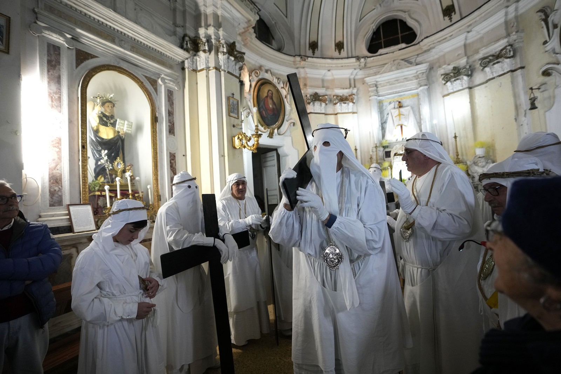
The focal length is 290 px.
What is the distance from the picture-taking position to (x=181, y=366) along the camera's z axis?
2.99 m

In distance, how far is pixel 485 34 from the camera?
8.64 meters

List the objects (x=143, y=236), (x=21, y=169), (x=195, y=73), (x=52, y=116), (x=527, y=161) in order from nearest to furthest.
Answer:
1. (x=527, y=161)
2. (x=143, y=236)
3. (x=21, y=169)
4. (x=52, y=116)
5. (x=195, y=73)

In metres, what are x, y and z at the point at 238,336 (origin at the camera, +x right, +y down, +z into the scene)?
(-0.53, 1.91, 3.74)

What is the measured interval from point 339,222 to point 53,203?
13.2 feet

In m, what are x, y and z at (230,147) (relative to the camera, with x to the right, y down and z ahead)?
(-1.16, -0.91, 6.82)

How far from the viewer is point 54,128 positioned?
4.12 meters

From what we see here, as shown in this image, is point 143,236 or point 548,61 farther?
point 548,61

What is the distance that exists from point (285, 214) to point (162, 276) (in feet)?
3.97

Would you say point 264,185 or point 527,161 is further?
point 264,185

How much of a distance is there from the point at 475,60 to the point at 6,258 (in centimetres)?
1132

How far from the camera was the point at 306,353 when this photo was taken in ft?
7.55

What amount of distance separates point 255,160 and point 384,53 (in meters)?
6.19

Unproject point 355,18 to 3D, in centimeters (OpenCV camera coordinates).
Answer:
(285, -637, 1109)

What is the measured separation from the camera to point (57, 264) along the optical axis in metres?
2.36

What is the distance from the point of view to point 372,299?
2.24 metres

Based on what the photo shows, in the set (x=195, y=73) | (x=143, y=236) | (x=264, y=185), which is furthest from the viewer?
(x=264, y=185)

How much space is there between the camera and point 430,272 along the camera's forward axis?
8.79ft

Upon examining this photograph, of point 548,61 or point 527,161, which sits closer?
point 527,161

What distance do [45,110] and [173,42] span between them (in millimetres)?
3106

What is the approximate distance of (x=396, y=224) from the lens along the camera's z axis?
317 cm

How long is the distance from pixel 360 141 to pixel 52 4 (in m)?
9.09

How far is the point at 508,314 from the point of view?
1.63 metres
